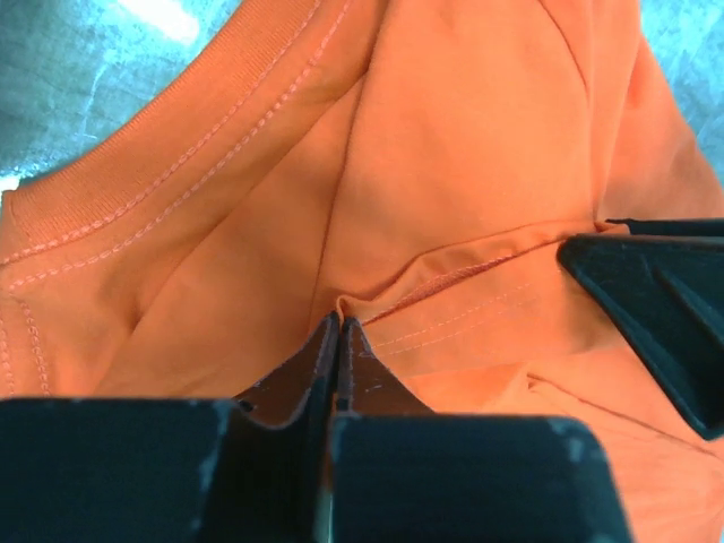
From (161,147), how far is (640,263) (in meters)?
0.16

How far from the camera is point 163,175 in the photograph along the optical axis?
0.13 metres

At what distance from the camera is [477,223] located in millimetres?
169

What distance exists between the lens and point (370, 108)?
0.14 meters

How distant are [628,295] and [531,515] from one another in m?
0.16

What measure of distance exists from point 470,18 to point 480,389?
0.15 metres

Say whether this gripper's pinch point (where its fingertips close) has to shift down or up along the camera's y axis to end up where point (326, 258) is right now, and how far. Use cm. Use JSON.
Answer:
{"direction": "up", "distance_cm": 2.3}

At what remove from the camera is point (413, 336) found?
0.17 meters

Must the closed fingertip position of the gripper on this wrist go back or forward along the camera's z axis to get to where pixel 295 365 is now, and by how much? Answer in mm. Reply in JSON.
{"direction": "back", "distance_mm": 50}

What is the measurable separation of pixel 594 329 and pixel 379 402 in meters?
0.15

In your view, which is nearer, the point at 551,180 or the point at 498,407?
the point at 551,180

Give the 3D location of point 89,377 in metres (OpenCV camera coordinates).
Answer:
(-0.088, 0.033, 0.143)

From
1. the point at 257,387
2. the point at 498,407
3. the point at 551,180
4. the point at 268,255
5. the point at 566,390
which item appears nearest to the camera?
the point at 257,387

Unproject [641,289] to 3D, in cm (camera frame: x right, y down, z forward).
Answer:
(10.1, 0.5, 15.7)

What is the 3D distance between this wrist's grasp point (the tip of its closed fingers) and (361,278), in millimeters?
19

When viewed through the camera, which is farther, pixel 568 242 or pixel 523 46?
pixel 568 242

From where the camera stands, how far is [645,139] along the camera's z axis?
196 mm

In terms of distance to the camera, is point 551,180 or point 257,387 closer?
point 257,387

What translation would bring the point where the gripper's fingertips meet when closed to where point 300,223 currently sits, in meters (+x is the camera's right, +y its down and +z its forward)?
(-0.014, -0.035, 0.001)

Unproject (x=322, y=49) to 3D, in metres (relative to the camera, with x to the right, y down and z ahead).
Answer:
(-0.011, -0.069, 0.134)

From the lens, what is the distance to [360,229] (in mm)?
151

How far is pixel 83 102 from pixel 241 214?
0.05 meters

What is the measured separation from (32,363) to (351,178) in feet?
0.39

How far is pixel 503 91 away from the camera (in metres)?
0.15

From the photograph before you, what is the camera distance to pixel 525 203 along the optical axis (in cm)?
17.2

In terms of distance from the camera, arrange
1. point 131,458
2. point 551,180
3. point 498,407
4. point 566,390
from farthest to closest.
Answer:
1. point 566,390
2. point 498,407
3. point 551,180
4. point 131,458

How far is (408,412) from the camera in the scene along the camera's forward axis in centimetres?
7.8
